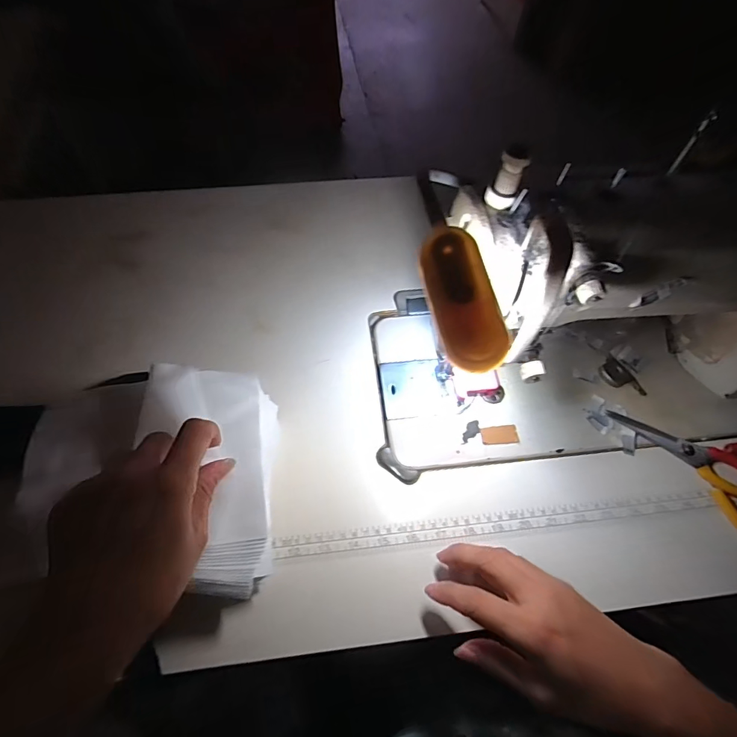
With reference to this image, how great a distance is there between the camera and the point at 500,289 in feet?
0.877

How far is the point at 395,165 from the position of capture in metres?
1.971

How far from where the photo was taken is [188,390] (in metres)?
0.311

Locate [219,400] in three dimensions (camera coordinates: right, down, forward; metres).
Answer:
(-0.127, 0.027, 0.364)

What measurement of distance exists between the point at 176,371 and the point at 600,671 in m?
0.344

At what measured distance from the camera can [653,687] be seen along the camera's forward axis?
0.854 ft

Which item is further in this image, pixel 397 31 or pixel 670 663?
pixel 397 31

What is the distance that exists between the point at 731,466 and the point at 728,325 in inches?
5.20

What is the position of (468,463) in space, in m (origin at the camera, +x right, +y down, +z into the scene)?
(0.095, 0.090, 0.407)

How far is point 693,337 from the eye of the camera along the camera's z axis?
1.438 ft

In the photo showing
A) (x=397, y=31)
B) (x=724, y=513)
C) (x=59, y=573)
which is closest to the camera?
(x=59, y=573)

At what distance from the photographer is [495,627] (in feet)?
0.915

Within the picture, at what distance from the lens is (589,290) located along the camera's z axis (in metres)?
0.241

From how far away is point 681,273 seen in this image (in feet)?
0.862

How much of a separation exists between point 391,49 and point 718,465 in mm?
2506

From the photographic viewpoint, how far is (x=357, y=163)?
1.890 m

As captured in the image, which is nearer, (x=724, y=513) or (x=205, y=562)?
(x=205, y=562)

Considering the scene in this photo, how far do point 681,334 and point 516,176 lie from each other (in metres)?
0.335

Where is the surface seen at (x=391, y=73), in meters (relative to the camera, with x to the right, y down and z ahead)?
(0.118, -1.540, 2.234)

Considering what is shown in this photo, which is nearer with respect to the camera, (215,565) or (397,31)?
(215,565)

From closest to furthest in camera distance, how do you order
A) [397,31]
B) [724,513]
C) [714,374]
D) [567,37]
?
[724,513], [714,374], [567,37], [397,31]

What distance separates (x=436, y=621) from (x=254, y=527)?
164 millimetres

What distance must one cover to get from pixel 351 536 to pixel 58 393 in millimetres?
295
